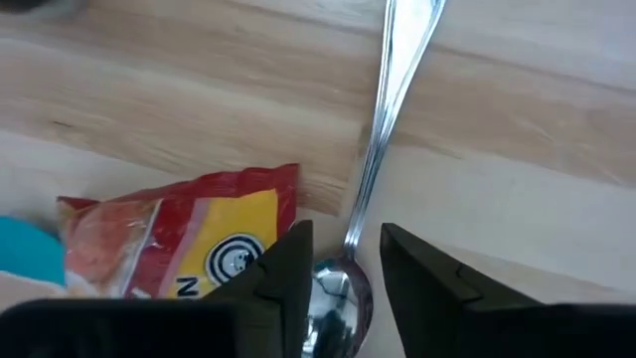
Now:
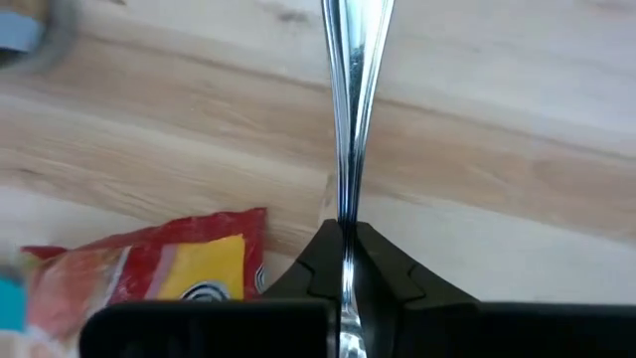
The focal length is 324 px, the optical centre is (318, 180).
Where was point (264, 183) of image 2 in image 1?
[296, 135]
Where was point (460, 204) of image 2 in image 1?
[501, 157]
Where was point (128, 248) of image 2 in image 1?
[160, 201]
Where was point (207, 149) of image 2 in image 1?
[237, 99]
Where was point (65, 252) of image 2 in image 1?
[98, 203]
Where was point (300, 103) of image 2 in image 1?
[335, 49]
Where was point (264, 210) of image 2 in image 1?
[297, 166]
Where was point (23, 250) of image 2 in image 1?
[57, 200]
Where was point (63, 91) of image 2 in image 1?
[89, 40]
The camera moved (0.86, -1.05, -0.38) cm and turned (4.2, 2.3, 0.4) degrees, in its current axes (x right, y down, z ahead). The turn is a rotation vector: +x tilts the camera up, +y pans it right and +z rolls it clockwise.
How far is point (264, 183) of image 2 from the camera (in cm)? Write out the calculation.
Match in image 1: (296, 135)
Lens distortion: small
Corrected for the turn = (296, 135) rotated by (-4.2, -2.3, -0.4) degrees = (283, 159)
Shift in y = 159 - 183 = -24 px
Pixels from centre = 159 - 180 = -21 px
Depth = (focal length · move down - pixels from centre · move ahead) / shift = (324 · (-1.05) - (-21) · (-0.38)) / (-24) = (-340.2 - 7.98) / (-24) = -348.18 / (-24) = 14.5 cm
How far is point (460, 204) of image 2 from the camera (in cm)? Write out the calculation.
Match in image 1: (501, 157)
Lens distortion: small
Corrected for the turn = (501, 157) rotated by (-4.2, -2.3, -0.4) degrees = (484, 180)
Shift in x = 484 - 460 = 24 px
Pixels from centre = 484 - 318 = 166 px
Depth = (focal length · move right - pixels from centre · move ahead) / shift = (324 · 0.86 - 166 · (-0.38)) / 24 = (278.64 - (-63.08)) / 24 = 341.72 / 24 = 14.2 cm
